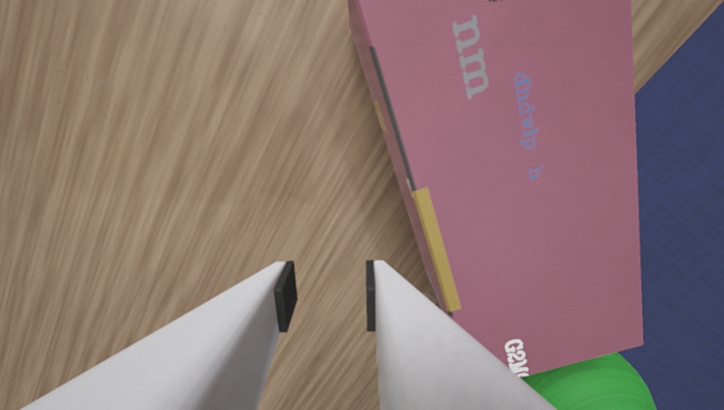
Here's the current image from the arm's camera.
Q1. Is it the case that the ball @ (593, 385) is closer to the camera than pixel (651, 341)? True or false?
A1. true

Q2. Quick one: depth of the box @ (516, 166)?
A2. 0.078 m

Q3. Ranking pixel (633, 196) and pixel (696, 295) by distance from the camera, which comes out farther?
A3. pixel (696, 295)

Q4. Depth comparison between pixel (317, 248) and pixel (540, 257): which is farther?
A4. pixel (317, 248)

Q5. Estimate the camera's range to pixel (304, 30).
A5. 0.114 m

Q6. From where this photo was taken, how far away is pixel (673, 100)?
A6. 0.124 m

